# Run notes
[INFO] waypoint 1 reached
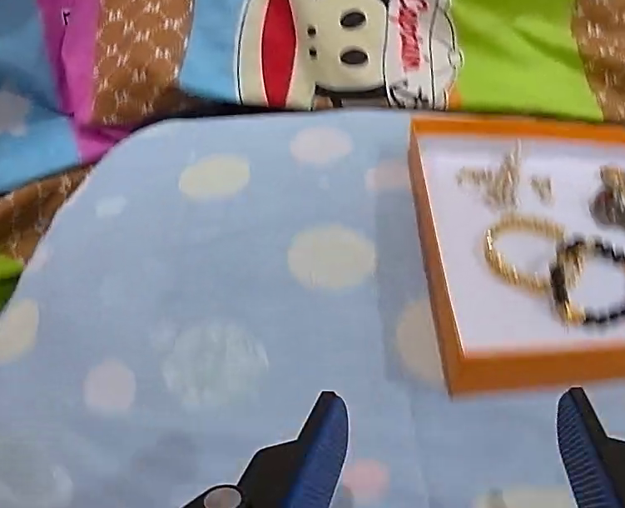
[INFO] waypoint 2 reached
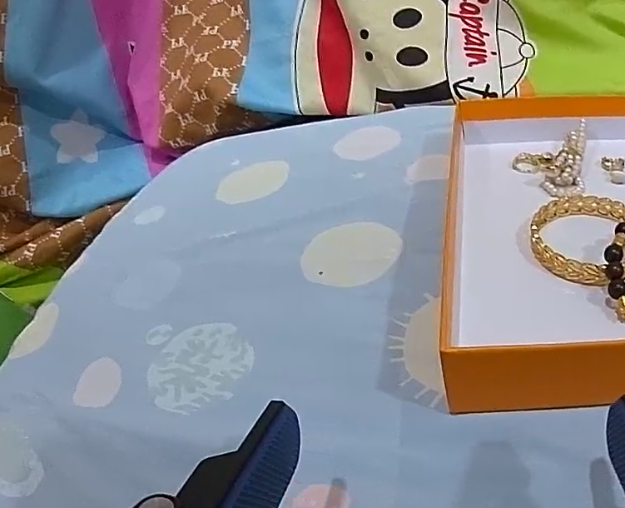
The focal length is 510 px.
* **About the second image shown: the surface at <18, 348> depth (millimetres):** 268
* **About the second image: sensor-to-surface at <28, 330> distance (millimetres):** 279
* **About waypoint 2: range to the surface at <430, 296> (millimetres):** 210
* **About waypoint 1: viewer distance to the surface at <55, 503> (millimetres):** 188
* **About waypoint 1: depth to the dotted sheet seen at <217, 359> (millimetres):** 240
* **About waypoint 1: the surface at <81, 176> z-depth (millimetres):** 507
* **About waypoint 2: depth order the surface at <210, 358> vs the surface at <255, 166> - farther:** surface at <255, 166>
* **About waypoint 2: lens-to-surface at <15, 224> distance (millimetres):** 491
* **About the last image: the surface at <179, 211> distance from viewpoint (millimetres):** 338
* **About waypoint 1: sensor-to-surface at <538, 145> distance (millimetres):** 345
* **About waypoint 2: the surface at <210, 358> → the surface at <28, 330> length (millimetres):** 146
